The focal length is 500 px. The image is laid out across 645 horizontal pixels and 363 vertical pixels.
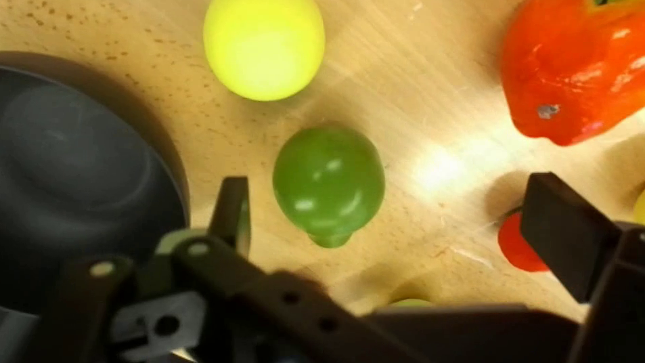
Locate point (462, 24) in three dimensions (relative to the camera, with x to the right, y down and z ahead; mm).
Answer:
(74, -83, 264)

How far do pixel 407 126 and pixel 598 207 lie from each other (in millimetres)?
143

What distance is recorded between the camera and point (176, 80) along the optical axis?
0.283 meters

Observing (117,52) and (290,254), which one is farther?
(290,254)

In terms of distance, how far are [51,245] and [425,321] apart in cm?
30.5

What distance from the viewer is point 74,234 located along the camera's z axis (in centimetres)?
33.1

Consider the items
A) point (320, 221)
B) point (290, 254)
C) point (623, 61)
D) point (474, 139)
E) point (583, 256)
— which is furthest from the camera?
point (290, 254)

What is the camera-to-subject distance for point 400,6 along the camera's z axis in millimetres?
260

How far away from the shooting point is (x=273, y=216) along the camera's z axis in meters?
0.337

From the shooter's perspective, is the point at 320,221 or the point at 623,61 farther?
the point at 320,221

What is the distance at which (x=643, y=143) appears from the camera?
30.2cm

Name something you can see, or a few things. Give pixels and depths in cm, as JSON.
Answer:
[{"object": "yellow ball", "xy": [265, 37], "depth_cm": 20.4}, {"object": "green pear", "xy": [329, 185], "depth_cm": 25.4}]

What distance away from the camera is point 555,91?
8.77 inches

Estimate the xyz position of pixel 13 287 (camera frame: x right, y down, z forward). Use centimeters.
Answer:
(-18.8, 6.4, 29.9)

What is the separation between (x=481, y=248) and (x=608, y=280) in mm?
264

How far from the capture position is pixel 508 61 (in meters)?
0.237

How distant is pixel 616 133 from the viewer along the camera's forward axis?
0.973 feet
